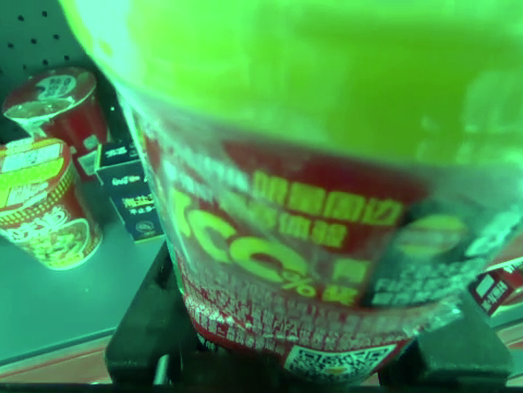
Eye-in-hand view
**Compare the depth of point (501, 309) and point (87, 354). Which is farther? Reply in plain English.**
Point (501, 309) is the farther one.

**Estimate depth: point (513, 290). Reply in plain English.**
The camera is 634 mm from point (513, 290).

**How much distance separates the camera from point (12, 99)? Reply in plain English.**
364 mm, roughly.

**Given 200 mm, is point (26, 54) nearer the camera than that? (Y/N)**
N

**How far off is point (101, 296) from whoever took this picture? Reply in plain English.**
Somewhere near 327 mm.

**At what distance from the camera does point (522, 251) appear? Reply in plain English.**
About 364 mm from the camera.

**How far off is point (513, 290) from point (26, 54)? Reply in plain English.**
They're about 809 mm apart.

